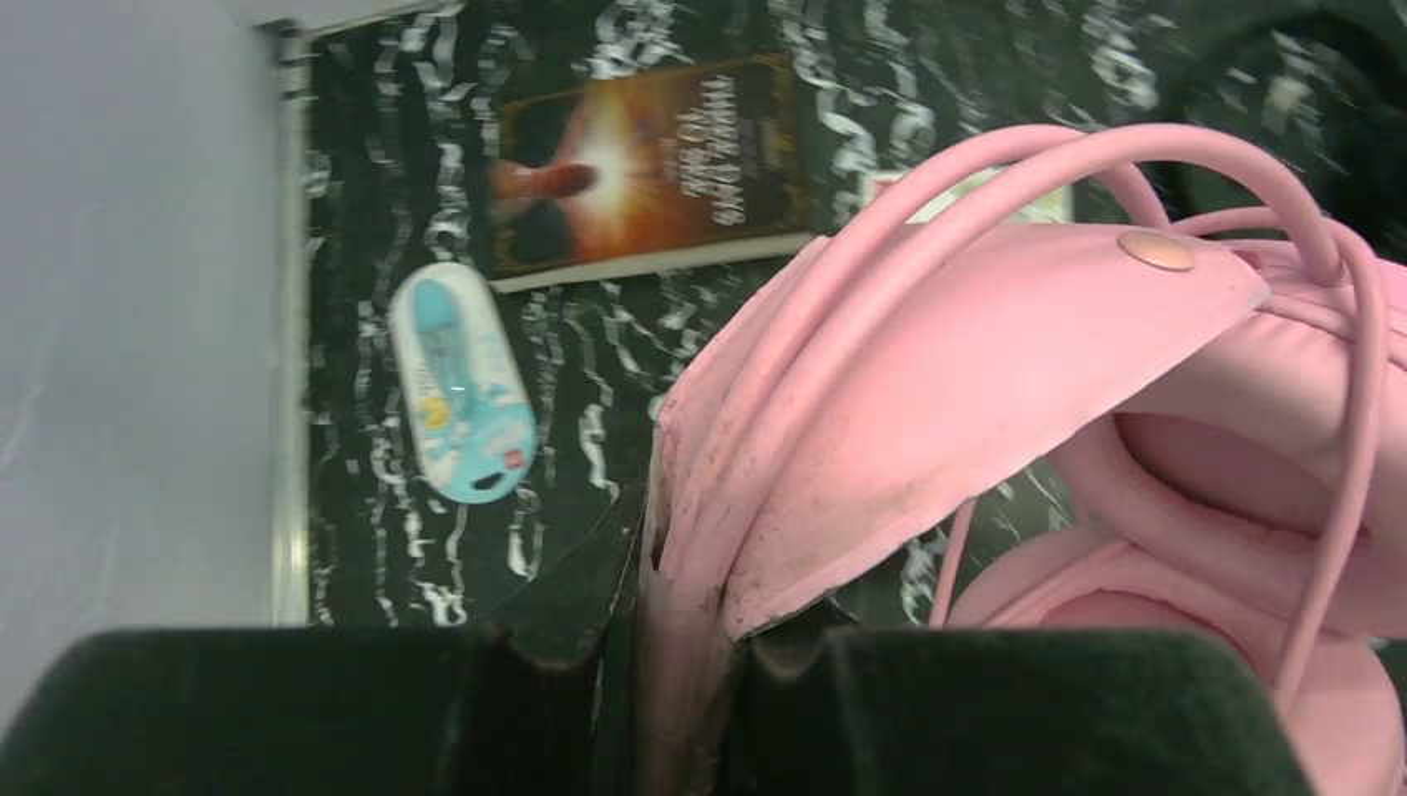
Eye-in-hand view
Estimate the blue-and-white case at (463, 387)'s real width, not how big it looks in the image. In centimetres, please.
7.7 cm, roughly.
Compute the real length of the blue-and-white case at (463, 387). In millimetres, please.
169 mm.
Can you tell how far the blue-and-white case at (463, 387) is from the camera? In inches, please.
I'd estimate 18.5 in.
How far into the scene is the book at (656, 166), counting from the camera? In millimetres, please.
469 mm, roughly.
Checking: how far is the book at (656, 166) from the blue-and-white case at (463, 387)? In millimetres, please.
I'd say 192 mm.
